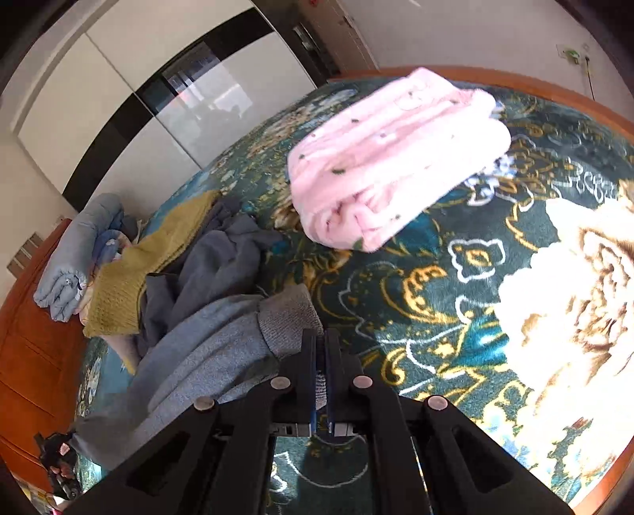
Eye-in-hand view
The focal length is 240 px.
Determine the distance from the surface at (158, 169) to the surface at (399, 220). 1.86m.
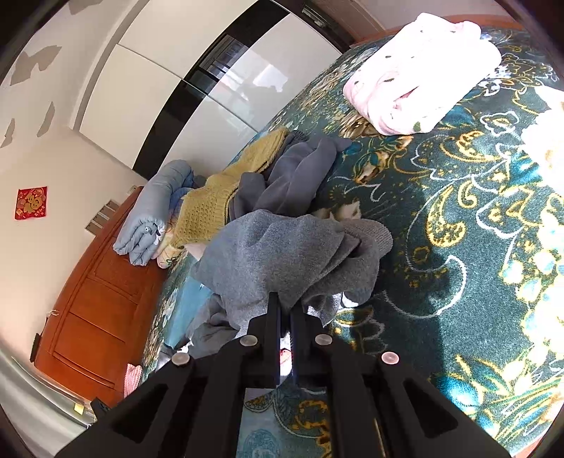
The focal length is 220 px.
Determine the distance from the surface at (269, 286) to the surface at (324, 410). 0.14m.
